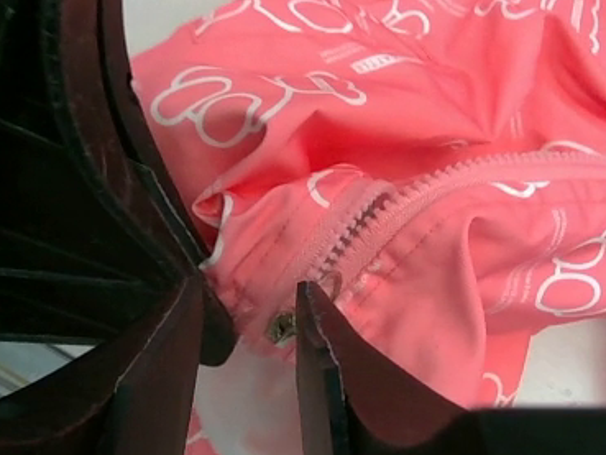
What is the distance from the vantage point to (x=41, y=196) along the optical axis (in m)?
0.15

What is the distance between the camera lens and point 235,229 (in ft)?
0.58

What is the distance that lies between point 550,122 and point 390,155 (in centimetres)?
10.3

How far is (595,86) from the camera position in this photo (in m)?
0.27

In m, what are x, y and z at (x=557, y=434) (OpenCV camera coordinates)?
(0.013, 0.010, 0.033)

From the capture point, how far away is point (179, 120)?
0.19 metres

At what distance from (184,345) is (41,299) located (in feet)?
0.23

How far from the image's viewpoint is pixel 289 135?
185 mm

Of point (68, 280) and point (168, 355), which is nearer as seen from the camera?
point (168, 355)

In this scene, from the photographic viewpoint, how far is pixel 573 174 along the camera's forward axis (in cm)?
21.0

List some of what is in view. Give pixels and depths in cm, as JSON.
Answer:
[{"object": "zipper slider", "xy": [278, 326], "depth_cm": 18.6}, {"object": "jacket", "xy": [537, 71], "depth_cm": 27.3}]

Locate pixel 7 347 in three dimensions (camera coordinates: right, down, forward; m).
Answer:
(-0.151, 0.061, 0.320)

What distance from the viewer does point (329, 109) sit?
0.19m

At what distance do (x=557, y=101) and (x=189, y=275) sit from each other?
190 mm

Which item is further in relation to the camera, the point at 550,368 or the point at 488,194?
the point at 550,368

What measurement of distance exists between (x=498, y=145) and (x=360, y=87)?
0.08m

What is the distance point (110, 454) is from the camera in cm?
6.7
